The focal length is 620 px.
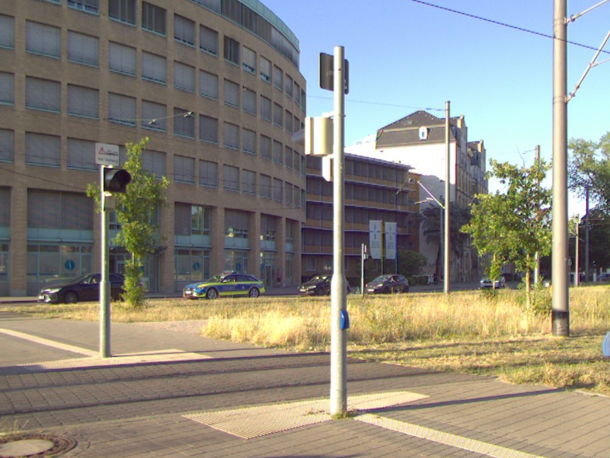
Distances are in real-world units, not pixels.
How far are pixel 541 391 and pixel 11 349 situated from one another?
832cm

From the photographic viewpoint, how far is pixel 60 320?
1565 cm

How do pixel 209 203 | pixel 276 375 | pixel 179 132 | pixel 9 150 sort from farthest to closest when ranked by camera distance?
pixel 209 203 → pixel 179 132 → pixel 9 150 → pixel 276 375

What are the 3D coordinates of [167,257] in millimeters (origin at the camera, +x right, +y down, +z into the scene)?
(-10520, 2132, 47610)

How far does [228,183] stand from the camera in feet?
177

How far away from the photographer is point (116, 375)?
8427 millimetres

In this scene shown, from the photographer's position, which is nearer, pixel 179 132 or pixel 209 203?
pixel 179 132

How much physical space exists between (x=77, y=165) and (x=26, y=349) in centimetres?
3463

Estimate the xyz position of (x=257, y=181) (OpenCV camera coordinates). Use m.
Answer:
(-4.42, -4.15, 57.59)

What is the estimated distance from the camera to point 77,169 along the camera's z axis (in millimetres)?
42811

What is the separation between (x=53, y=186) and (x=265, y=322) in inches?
1352

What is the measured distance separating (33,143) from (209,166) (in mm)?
14672

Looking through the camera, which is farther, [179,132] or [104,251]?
[179,132]

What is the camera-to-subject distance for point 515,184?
62.6 feet

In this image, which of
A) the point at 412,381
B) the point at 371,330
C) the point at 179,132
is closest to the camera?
the point at 412,381

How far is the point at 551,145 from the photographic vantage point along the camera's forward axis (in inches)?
564

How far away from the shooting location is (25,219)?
41.2 meters

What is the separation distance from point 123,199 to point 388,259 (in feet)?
189

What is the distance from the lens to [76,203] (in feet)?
142

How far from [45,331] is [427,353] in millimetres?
7893

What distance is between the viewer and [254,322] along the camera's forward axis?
13.0 m

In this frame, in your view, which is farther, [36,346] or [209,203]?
[209,203]

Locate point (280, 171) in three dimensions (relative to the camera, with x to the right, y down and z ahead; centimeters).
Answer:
(-247, -550, 6217)
